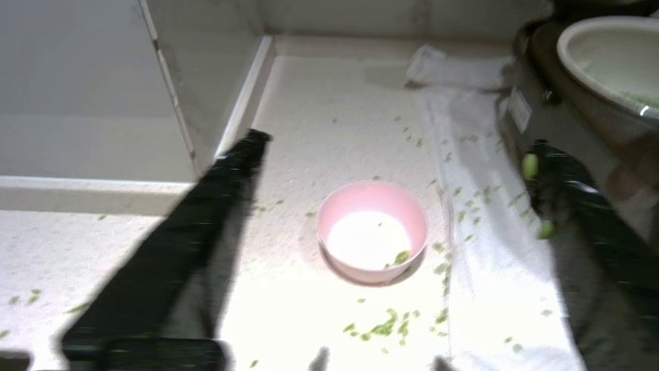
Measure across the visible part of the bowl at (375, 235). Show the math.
Physical span: about 12.3 cm
Edge pixels: (350, 184), (396, 276)
Apparent span = sqrt((396 - 350)^2 + (276 - 184)^2) = 103 px
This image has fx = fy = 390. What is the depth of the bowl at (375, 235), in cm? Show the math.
Depth = focal length * physical span / apparent span = 390 * 12.3 / 103 = 46.6 cm
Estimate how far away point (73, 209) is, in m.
0.463
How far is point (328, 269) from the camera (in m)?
0.428
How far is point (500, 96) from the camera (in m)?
0.677
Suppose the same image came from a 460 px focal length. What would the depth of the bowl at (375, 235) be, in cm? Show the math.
Depth = focal length * physical span / apparent span = 460 * 12.3 / 103 = 54.9 cm
